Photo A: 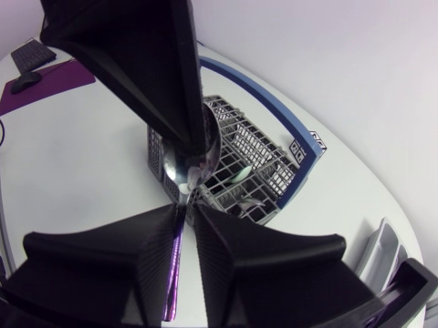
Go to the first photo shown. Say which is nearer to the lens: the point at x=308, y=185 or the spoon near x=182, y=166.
spoon near x=182, y=166
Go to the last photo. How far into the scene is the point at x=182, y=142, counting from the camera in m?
0.091
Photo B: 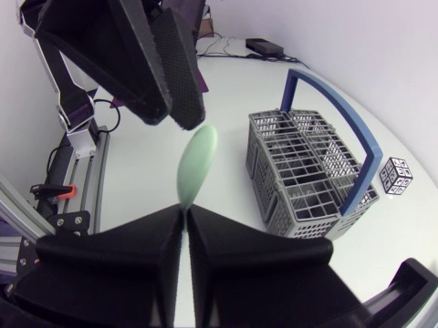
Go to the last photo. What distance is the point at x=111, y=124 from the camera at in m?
0.554
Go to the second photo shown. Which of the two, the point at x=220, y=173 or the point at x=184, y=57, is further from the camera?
point at x=220, y=173
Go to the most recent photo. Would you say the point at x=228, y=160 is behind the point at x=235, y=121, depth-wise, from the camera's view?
no
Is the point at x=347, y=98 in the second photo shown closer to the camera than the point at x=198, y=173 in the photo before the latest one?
no
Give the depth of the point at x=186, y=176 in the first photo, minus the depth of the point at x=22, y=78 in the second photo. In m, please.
-0.744
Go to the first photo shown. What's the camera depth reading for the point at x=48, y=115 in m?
0.381
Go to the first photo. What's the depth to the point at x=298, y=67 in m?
0.634
